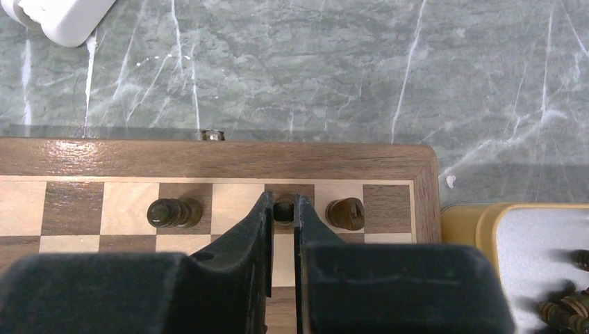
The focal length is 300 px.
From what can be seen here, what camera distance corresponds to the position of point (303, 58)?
0.733ft

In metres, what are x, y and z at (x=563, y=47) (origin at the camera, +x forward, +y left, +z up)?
(0.252, -0.223, 0.099)

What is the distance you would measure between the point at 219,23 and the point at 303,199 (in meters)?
0.157

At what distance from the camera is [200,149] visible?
7.14 inches

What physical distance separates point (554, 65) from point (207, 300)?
32.1 centimetres

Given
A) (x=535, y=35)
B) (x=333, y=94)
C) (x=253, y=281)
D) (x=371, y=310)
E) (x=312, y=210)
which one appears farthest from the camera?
(x=535, y=35)

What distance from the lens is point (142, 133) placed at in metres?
0.203

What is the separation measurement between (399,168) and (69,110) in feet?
0.727

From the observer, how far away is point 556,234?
0.738 feet

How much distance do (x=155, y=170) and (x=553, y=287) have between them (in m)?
0.288

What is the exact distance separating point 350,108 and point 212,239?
0.131m

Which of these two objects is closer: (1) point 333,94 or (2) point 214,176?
(2) point 214,176

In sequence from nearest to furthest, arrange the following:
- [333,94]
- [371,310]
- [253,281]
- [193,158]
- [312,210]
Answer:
[371,310] < [253,281] < [312,210] < [193,158] < [333,94]

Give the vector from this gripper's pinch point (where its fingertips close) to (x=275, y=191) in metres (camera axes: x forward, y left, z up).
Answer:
(0.034, 0.009, 0.003)

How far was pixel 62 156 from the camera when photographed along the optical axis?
0.565 ft

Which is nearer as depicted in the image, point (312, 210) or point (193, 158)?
point (312, 210)

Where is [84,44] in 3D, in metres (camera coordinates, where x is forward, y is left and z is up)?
(0.206, 0.149, 0.084)

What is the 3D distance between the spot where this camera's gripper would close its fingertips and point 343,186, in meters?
0.051

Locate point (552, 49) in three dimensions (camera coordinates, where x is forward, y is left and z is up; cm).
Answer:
(25.1, -21.2, 9.7)

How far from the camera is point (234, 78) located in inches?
8.48

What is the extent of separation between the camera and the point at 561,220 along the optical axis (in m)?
0.227

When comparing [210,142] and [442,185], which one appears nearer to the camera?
[210,142]

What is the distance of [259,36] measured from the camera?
22.2 centimetres

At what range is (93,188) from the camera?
171 millimetres

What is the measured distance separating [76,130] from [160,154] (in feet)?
0.231

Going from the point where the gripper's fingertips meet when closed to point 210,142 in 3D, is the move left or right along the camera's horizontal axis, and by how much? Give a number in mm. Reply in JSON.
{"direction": "left", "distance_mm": 48}

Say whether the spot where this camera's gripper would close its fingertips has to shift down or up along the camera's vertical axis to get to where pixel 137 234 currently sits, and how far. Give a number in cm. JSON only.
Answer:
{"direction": "down", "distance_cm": 2.0}
